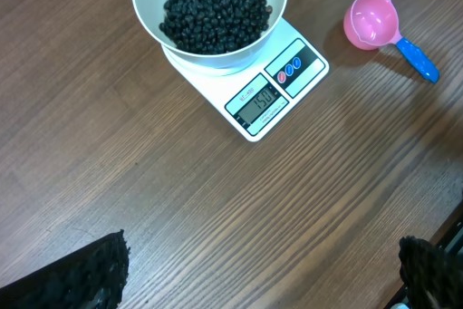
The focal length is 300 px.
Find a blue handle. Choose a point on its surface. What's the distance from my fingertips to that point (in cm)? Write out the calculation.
Where the fingertips would meet: at (268, 250), depth: about 9.5 cm
Blue handle: at (413, 54), depth: about 39.8 cm
Ahead = object depth - fingertip depth = 39.8 - 9.5 = 30.3 cm
Right of the fingertips: about 19.5 cm
Down from the fingertips: about -15.9 cm
Straight-line distance = sqrt(ahead^2 + right^2 + down^2) = sqrt(30.3^2 + 19.5^2 + (-15.9)^2) = 39.4 cm
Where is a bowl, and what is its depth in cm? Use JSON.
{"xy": [149, 11], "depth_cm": 33.2}
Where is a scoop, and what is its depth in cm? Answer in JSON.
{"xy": [371, 18], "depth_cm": 41.5}
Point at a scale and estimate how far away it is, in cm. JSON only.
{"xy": [255, 91], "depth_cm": 38.0}
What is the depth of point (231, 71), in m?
0.370
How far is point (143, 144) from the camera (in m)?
0.383
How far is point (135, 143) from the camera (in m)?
0.383
